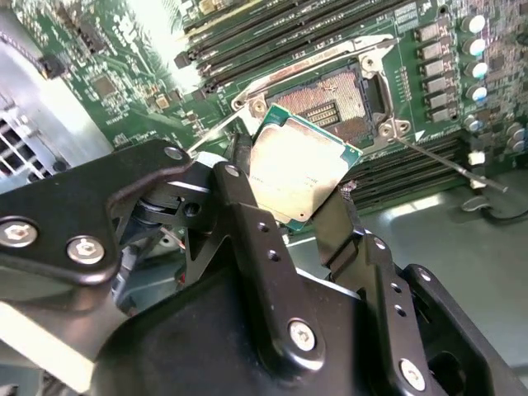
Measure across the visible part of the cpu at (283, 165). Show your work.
Real size ~ 4.3 cm
Edge pixels: (250, 147), (331, 191)
Apparent size = sqrt((331 - 250)**2 + (191 - 147)**2) = 92 px
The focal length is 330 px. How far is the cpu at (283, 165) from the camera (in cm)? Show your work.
Depth = focal length * real size / apparent size = 330 * 4.3 / 92 = 15.4 cm
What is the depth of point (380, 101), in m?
0.204
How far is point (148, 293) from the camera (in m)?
0.296
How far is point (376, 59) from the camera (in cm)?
18.9
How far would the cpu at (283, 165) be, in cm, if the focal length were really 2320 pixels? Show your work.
Depth = focal length * real size / apparent size = 2320 * 4.3 / 92 = 108.4 cm
